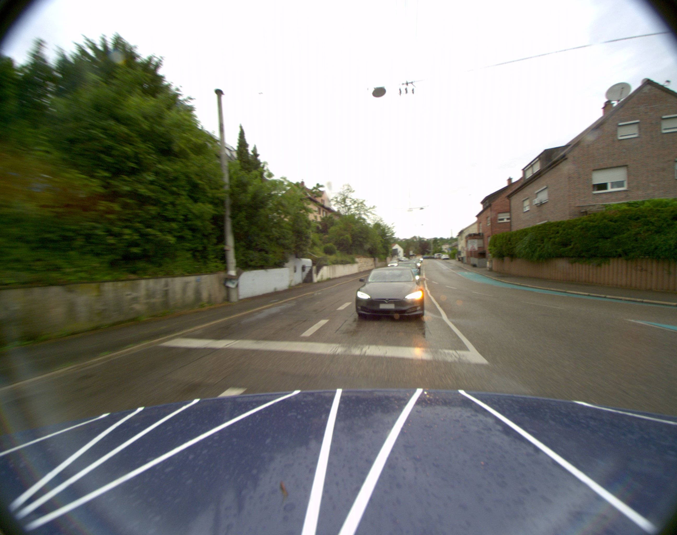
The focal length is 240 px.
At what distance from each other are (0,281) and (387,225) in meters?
57.0

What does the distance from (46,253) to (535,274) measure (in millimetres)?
24982

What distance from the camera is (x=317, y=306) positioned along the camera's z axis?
10162mm

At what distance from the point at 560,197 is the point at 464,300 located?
1491 cm

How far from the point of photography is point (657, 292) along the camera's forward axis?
38.2ft

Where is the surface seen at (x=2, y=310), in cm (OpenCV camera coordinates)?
(-680, 82, 480)

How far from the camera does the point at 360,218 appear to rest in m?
37.9

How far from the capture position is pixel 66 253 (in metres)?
6.18

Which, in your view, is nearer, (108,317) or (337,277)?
(108,317)

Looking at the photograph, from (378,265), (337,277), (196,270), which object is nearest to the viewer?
(196,270)

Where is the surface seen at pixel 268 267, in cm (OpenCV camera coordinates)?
(-412, -12, 1377)

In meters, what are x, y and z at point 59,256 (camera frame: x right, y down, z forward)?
(-7.13, -0.35, 6.05)

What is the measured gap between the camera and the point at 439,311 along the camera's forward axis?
8328 mm

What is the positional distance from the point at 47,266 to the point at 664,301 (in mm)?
21093

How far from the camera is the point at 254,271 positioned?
13.0m

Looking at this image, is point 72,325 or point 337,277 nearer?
point 72,325

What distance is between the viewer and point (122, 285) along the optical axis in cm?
684

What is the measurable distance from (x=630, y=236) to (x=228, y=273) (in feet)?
65.3

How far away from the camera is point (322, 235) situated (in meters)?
32.1

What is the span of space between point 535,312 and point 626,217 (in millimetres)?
10043

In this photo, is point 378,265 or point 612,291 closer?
point 612,291

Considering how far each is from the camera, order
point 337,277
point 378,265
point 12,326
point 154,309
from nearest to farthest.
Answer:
point 12,326 → point 154,309 → point 337,277 → point 378,265

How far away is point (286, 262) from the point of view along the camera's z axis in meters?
15.7
